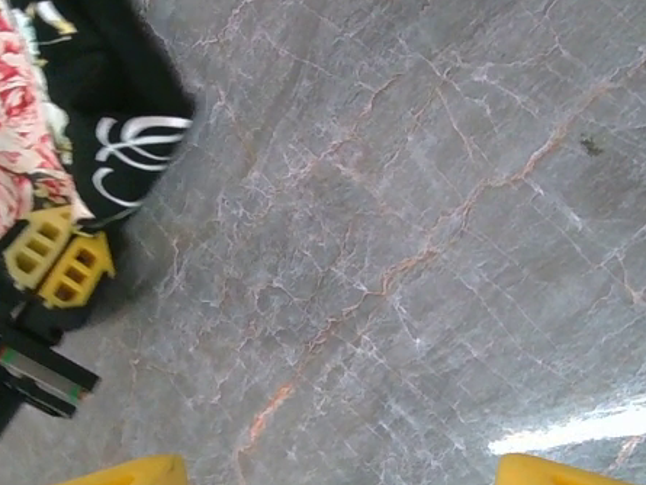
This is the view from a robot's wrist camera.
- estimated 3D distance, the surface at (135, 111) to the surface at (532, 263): 18 cm
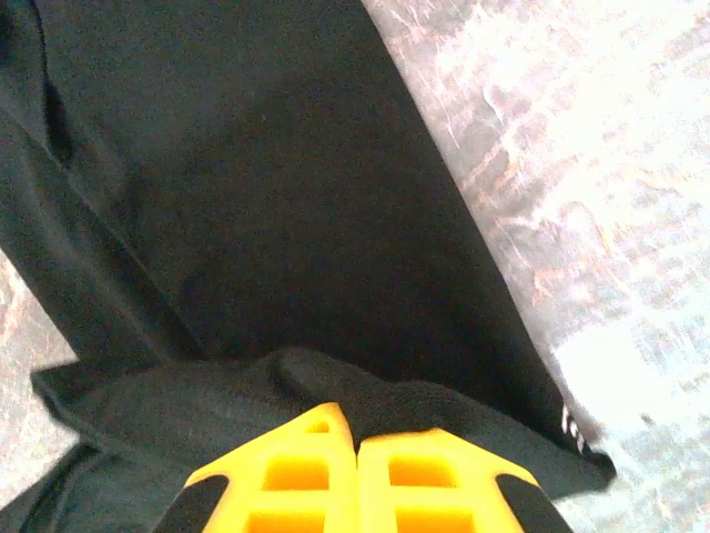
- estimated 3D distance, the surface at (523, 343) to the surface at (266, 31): 17 cm
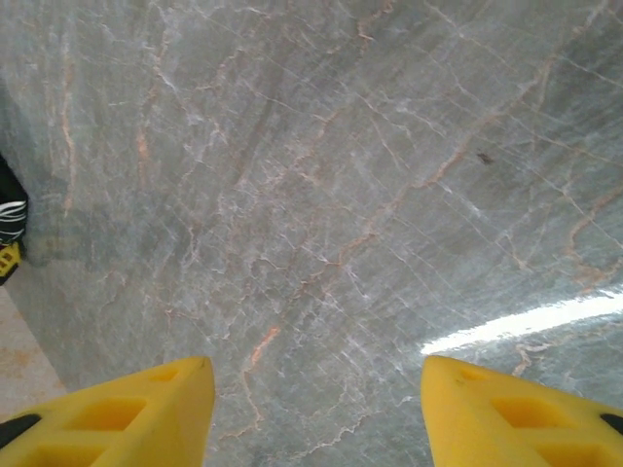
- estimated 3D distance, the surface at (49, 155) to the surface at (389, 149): 36 cm
